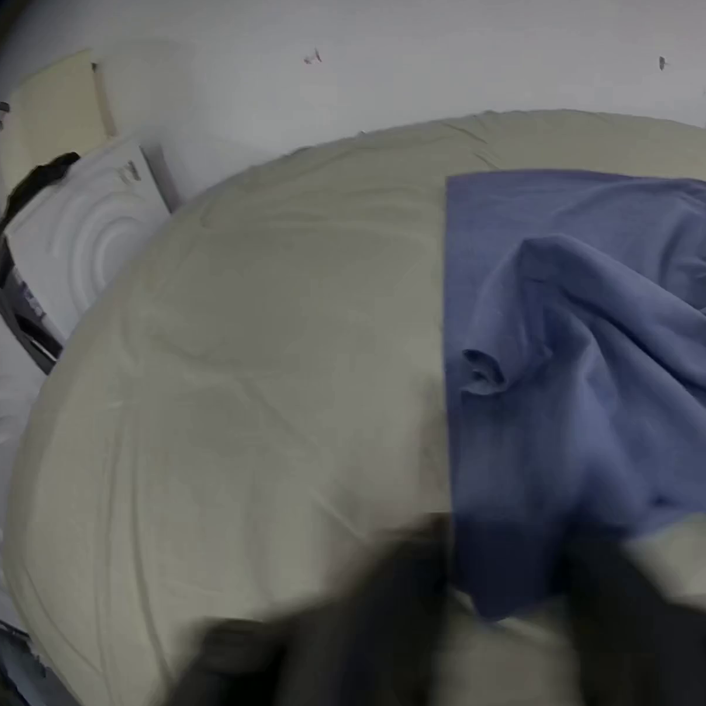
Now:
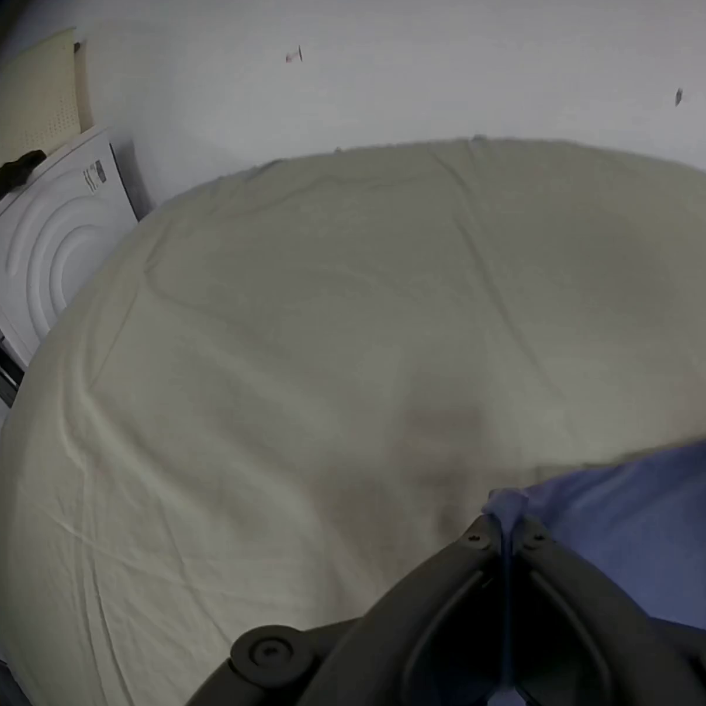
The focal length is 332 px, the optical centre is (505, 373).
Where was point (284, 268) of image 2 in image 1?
[337, 194]
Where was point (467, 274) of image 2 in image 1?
[490, 178]
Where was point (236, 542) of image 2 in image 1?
[300, 337]
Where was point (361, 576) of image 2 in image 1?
[415, 332]
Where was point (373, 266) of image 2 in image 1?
[414, 182]
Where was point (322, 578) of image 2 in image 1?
[379, 340]
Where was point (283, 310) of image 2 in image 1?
[342, 212]
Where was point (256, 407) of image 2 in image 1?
[325, 259]
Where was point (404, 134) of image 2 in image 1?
[418, 117]
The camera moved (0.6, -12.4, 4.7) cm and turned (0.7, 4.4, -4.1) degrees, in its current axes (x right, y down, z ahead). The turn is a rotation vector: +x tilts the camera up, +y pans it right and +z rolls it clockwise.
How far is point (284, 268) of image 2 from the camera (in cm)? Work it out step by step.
Same point in image 1: (337, 194)
Lens distortion: too large to triangulate
Estimated depth ≈ 27.3 cm
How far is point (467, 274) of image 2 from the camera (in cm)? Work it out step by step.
Same point in image 1: (490, 178)
Lens distortion: too large to triangulate
Estimated depth ≈ 27.5 cm
